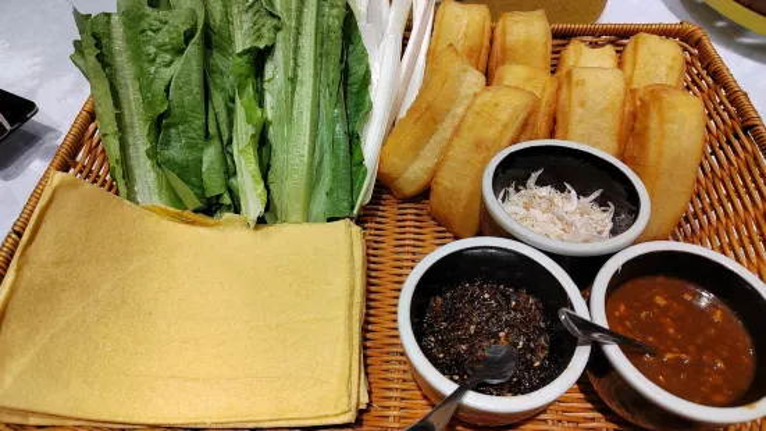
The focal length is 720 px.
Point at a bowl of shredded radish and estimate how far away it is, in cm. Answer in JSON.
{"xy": [563, 199], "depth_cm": 41.1}
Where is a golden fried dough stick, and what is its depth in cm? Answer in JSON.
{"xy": [666, 153], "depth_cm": 40.8}
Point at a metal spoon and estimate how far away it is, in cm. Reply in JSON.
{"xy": [598, 332], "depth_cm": 33.3}
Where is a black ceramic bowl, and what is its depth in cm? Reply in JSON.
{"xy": [506, 273], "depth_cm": 37.3}
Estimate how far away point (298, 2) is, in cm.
43.6
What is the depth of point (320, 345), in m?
0.365
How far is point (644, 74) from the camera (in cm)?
46.2
